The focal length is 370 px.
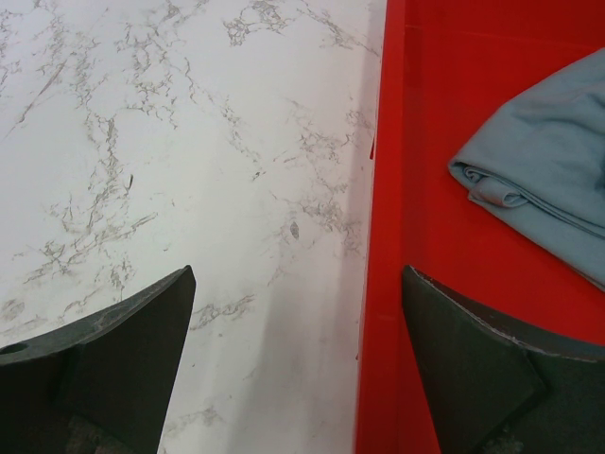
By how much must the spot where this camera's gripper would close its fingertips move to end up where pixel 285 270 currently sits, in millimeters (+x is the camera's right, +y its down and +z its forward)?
(-7, 6, 84)

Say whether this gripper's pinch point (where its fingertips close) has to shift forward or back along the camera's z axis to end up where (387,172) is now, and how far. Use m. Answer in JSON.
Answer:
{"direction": "forward", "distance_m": 0.028}

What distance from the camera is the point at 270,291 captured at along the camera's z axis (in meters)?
0.224

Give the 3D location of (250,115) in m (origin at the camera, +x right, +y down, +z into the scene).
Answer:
(-0.041, -0.094, 0.309)

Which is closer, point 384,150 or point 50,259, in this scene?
point 384,150

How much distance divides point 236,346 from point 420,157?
19.0 cm

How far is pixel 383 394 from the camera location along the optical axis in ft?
0.404

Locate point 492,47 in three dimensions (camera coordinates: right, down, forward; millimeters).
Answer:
(191, -179, 364)

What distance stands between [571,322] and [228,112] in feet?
0.931

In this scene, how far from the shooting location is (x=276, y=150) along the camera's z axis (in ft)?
0.945

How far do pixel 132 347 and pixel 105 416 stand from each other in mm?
18

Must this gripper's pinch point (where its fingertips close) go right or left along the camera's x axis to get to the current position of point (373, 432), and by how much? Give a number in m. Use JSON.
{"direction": "right", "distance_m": 0.025}

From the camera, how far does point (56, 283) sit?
224mm

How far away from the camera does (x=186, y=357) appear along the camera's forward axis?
20.2cm

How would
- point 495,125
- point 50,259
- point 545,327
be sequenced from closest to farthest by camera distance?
1. point 545,327
2. point 50,259
3. point 495,125

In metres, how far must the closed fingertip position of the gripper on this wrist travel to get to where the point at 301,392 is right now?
0.080

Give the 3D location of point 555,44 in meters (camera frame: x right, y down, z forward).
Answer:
(0.257, -0.184, 0.368)

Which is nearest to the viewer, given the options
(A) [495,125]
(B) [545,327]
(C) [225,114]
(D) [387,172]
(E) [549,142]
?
(D) [387,172]

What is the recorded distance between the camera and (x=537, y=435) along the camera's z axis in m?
0.067

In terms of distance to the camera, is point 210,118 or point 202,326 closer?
point 202,326

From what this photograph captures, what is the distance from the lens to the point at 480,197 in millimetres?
250

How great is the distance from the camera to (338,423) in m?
0.187

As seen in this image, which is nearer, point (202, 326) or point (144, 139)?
point (202, 326)

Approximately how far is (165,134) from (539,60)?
356mm

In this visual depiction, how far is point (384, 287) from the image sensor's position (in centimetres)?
14.5

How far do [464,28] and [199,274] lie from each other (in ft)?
1.173

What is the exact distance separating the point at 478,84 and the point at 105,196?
32.6 centimetres
